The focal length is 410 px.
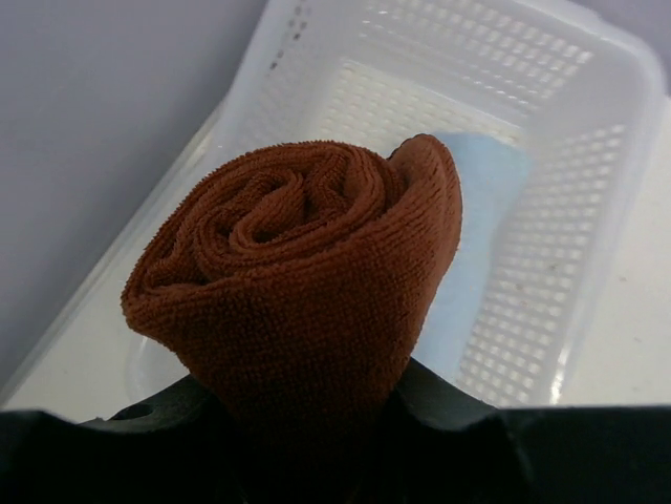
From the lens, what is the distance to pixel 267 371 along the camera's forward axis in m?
0.073

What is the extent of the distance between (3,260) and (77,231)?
5.7 centimetres

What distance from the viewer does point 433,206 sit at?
0.268 feet

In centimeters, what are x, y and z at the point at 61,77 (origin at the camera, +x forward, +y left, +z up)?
(23.3, 16.2, 10.3)

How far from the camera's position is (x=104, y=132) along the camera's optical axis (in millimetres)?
276

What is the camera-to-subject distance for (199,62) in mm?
315

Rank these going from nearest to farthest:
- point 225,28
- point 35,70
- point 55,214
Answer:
point 35,70
point 55,214
point 225,28

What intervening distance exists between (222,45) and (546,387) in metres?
0.345

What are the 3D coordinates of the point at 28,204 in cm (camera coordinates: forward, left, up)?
(26.1, 20.3, 3.3)

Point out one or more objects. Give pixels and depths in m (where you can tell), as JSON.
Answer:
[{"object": "white mesh basket", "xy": [591, 158]}, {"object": "rolled rust-brown towel", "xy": [303, 274], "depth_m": 0.069}, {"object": "rolled light-blue towel", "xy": [474, 247], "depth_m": 0.297}]

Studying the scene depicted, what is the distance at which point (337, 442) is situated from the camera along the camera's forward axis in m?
0.084

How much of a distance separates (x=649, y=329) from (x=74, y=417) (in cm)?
52.4

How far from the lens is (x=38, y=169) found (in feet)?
0.825

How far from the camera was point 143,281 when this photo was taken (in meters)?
0.082

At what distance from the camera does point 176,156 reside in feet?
1.180

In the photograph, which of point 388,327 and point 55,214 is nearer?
point 388,327

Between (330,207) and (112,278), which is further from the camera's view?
(112,278)

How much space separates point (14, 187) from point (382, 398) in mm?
275
